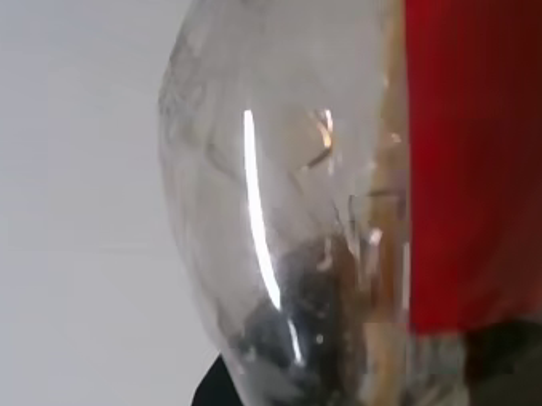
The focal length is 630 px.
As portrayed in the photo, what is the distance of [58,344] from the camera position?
12.26 inches

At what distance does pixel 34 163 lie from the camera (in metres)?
0.302

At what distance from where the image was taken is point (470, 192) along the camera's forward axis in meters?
0.124

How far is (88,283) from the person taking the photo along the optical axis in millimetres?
305
